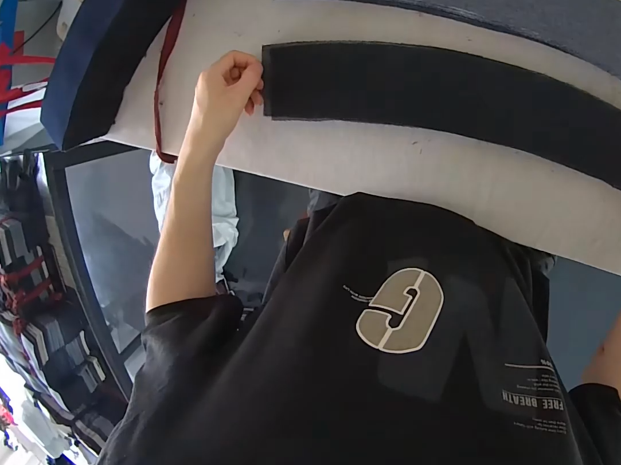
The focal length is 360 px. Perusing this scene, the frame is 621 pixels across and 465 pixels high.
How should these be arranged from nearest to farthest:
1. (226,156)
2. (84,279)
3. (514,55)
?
(514,55) → (226,156) → (84,279)

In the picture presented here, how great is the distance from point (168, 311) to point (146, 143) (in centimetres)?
27.5

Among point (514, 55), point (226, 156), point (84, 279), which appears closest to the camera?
point (514, 55)

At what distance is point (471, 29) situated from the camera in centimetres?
30.9

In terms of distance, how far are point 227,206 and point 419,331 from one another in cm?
117.0

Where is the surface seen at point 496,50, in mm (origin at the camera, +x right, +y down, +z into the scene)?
(193, -199, 304)

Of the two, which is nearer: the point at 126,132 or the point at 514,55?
the point at 514,55

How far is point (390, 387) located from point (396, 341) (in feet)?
0.127

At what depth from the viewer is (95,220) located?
182.3cm

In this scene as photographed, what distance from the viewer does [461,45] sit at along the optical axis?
0.316 metres

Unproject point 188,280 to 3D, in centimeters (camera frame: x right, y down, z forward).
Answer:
(-12.9, 5.0, 35.3)

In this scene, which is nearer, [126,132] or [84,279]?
[126,132]

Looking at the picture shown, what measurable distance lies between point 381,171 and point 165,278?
0.892 ft

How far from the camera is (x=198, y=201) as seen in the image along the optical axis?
0.360 meters

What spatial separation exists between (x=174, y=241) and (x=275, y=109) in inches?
7.31

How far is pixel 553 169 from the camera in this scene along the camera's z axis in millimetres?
335

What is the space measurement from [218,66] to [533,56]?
346 millimetres

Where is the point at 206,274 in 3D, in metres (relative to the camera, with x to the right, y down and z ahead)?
(-0.115, 0.045, 0.376)

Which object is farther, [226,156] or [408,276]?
[226,156]

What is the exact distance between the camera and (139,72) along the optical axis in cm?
44.3

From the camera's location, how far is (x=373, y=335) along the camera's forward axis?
0.794 feet

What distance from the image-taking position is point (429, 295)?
281 millimetres

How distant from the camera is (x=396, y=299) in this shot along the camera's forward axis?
27.7 centimetres
